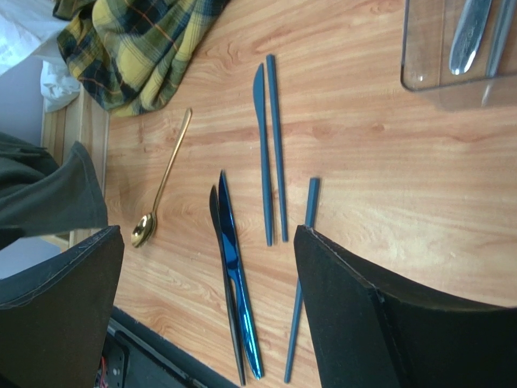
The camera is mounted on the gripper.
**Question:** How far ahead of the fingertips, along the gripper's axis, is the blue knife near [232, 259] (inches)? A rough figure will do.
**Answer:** 4 inches

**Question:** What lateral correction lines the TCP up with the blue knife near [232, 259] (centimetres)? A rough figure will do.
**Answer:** right: 3 centimetres

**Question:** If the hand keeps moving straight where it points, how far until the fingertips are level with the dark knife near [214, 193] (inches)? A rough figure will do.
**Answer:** 7 inches

